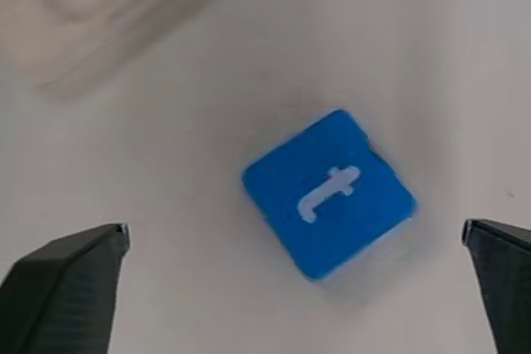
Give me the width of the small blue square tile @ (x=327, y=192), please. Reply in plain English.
A grasp on the small blue square tile @ (x=327, y=192) requires a jaw opening of about 1.4 in.
